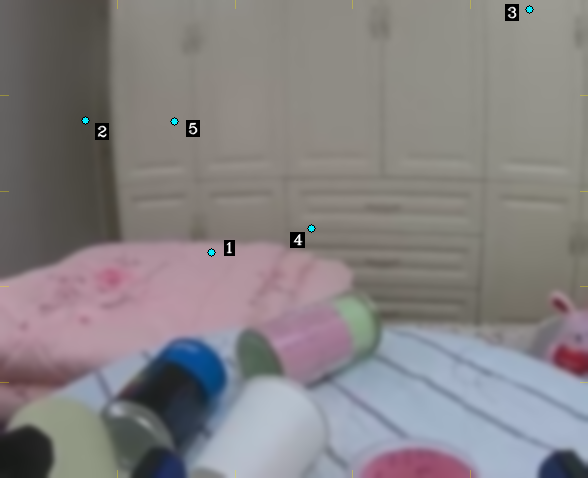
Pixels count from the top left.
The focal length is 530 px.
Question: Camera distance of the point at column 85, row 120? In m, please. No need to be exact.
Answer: ~3.6 metres.

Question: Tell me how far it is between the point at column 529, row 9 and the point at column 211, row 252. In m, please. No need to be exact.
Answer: ~1.5 metres.

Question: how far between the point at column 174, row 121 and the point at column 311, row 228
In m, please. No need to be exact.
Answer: ~0.8 metres.

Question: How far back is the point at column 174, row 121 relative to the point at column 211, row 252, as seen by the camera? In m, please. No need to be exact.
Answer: ~0.6 metres.

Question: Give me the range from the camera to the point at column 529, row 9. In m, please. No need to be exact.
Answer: ~1.8 metres.

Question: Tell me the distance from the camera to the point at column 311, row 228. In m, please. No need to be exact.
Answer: ~2.2 metres.

